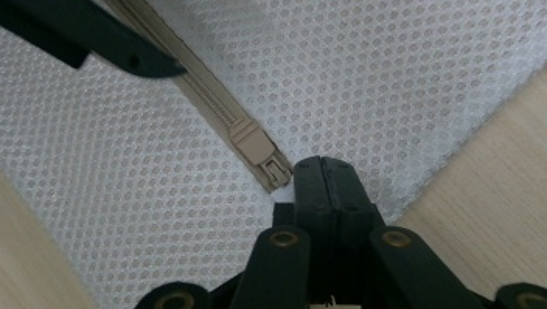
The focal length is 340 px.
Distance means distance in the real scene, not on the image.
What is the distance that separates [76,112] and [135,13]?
4.5cm

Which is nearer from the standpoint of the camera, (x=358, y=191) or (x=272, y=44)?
(x=358, y=191)

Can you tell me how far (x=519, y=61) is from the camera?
0.351 feet

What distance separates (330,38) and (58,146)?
112mm

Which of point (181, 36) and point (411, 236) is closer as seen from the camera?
point (411, 236)

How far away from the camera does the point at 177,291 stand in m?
0.054

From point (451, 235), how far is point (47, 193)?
0.494 feet

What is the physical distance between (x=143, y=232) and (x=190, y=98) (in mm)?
53

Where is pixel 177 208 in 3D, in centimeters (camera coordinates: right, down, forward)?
(-3.5, 2.0, 12.5)

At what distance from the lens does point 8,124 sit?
5.53 inches

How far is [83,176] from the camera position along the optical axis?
133mm

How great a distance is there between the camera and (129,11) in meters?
0.133

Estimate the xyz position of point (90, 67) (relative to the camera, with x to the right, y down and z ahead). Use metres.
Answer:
(-0.071, -0.034, 0.136)

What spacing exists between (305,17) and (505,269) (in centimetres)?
11.0

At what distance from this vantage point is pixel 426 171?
4.32 inches

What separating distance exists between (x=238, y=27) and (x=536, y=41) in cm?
10.1

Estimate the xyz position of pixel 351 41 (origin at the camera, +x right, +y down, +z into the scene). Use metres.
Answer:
(0.028, -0.040, 0.118)

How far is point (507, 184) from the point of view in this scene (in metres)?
0.107

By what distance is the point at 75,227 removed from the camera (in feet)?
0.430

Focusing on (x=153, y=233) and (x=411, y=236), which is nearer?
(x=411, y=236)

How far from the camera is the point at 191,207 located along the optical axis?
12.5cm
